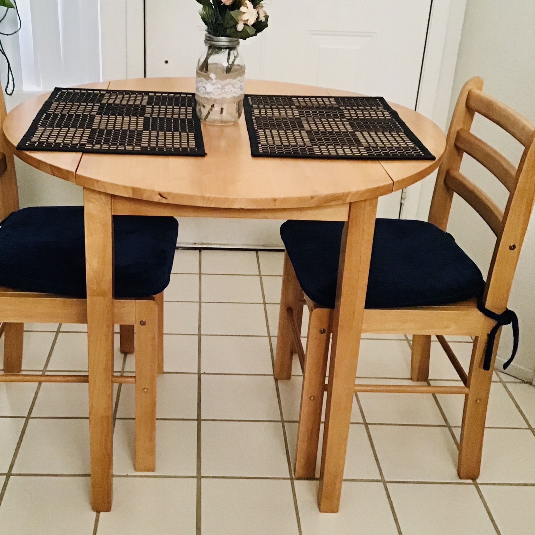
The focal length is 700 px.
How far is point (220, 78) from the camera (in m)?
1.648
